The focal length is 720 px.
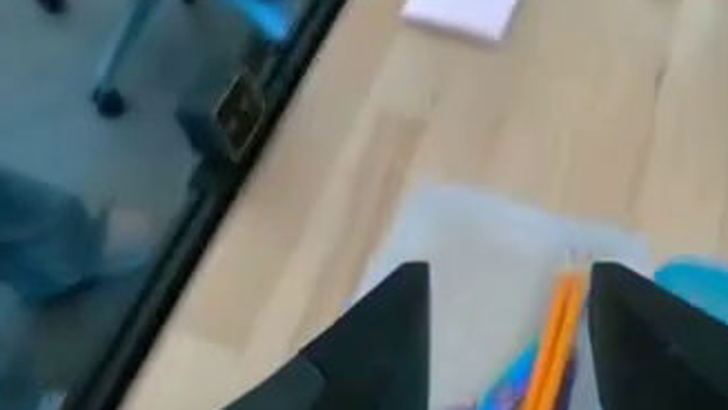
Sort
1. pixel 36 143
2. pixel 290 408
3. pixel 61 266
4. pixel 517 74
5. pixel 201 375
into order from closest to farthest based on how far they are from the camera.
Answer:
pixel 290 408
pixel 201 375
pixel 517 74
pixel 61 266
pixel 36 143

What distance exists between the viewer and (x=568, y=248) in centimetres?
39.8

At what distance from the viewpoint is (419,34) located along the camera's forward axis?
50.6 centimetres

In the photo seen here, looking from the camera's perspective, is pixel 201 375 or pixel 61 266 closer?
pixel 201 375

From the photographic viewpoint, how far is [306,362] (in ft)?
0.255

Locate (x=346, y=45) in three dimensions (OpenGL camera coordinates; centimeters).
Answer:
(-1.1, 11.2, -50.7)

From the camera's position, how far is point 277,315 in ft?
1.332

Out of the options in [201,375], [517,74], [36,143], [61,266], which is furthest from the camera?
[36,143]

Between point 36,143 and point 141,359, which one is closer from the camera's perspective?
point 141,359

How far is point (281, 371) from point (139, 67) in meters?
1.560

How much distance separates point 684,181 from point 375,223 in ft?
0.621

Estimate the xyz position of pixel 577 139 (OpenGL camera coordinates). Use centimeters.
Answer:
(13.6, 4.2, -44.5)

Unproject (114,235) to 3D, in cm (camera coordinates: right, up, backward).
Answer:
(-43.4, -5.2, -131.5)

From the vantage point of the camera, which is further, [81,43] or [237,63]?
[81,43]

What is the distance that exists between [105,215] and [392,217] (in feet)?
3.252

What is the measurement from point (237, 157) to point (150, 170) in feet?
3.279

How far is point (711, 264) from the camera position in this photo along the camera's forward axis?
38.1 cm

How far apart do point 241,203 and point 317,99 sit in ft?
0.295

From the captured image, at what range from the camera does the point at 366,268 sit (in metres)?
0.413

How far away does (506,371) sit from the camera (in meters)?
0.367

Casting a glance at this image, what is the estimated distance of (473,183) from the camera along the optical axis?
17.11 inches

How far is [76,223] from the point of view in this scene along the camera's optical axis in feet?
3.916

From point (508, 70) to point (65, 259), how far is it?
3.025 ft
